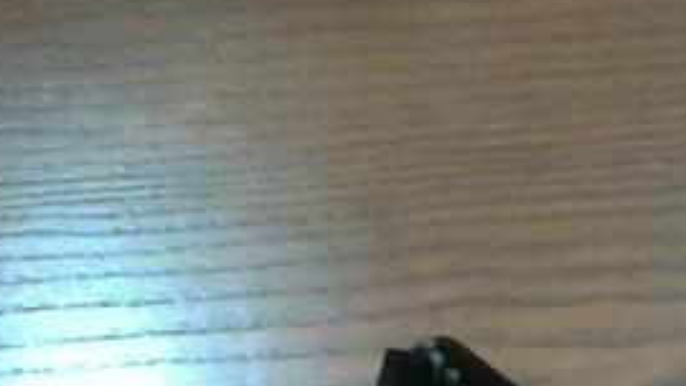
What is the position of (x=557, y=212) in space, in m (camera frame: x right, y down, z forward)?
(0.054, 0.004, 0.231)

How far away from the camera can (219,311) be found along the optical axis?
203 millimetres

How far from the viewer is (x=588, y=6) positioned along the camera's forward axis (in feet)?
0.710

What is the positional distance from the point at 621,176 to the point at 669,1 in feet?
0.152

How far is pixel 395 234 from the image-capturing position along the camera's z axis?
215 mm

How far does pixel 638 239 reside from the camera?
0.799ft

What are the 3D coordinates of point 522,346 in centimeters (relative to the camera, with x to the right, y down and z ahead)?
(4.5, 4.0, 23.9)

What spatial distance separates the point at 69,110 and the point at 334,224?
0.071 meters

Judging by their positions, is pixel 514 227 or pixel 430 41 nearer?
pixel 430 41

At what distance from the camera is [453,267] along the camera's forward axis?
0.224 metres

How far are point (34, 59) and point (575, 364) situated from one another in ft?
0.548

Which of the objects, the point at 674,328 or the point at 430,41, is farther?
the point at 674,328

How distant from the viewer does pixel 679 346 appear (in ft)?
0.853

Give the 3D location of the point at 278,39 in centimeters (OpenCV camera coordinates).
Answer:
(-1.5, -3.5, 18.8)

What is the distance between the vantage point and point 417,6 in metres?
0.199

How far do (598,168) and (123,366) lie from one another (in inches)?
5.18

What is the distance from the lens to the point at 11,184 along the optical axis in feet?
0.572

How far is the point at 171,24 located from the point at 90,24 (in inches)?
0.71

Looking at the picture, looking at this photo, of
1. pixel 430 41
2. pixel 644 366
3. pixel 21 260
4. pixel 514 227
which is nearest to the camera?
pixel 21 260

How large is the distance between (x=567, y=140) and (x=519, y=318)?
0.049 m

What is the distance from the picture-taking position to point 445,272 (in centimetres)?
22.4

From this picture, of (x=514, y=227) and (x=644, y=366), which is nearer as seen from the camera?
(x=514, y=227)

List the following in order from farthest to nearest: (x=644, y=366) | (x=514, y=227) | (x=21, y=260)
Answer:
(x=644, y=366) > (x=514, y=227) > (x=21, y=260)
